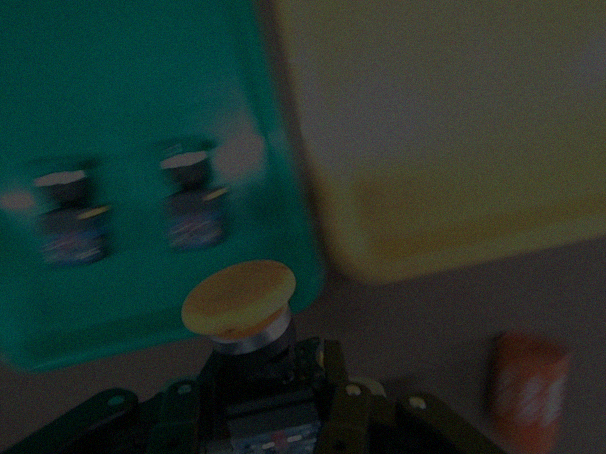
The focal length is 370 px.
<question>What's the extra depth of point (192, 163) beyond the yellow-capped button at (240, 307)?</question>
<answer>5 in, approximately.</answer>
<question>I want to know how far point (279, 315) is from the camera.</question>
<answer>Roughly 5 in.</answer>
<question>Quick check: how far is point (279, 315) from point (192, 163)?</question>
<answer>About 7 in apart.</answer>
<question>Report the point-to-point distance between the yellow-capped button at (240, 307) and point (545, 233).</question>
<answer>Just about 10 in.</answer>
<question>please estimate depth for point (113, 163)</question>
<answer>Its depth is about 11 in.</answer>
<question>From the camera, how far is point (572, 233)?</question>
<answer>It's 10 in away.</answer>
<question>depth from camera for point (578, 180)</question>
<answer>The camera is 11 in from point (578, 180).</answer>
